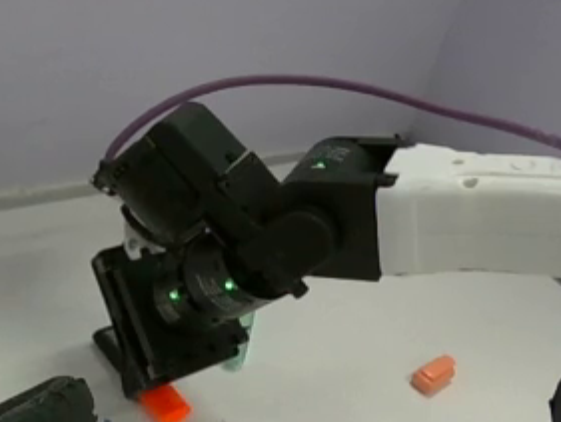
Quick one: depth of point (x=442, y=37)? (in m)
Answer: 1.044 metres
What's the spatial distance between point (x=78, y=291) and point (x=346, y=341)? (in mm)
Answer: 238 millimetres
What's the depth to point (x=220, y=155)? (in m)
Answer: 0.444 metres
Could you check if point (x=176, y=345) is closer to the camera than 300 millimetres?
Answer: No
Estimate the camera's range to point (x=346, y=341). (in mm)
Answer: 706 millimetres
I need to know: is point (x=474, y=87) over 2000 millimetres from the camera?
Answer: No
